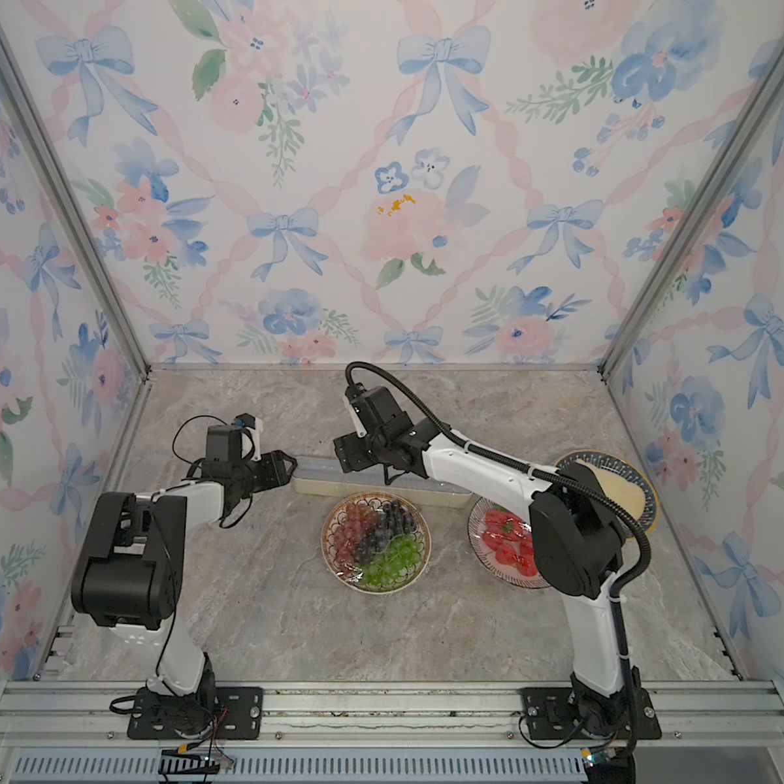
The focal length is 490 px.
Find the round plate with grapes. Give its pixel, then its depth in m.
(377, 529), 0.896 m
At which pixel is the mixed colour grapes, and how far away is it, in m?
(364, 530), 0.926 m
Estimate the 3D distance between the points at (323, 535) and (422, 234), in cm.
63.7
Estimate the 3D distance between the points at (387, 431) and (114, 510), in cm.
38.9
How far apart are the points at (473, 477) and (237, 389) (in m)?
0.73
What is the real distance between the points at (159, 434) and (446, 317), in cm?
72.1
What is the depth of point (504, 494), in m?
0.59
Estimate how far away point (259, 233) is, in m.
1.00
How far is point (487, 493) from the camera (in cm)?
62.0
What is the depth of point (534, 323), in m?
1.18
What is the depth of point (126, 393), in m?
1.22
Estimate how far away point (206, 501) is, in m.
0.70
